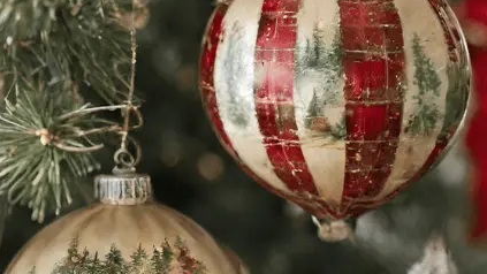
In this image, the depth of the red and cream striped ornament located at x=335, y=75 is roughly 0.53 m.
Looking through the camera, the string hanger located at x=128, y=116 is about 0.58 m away.
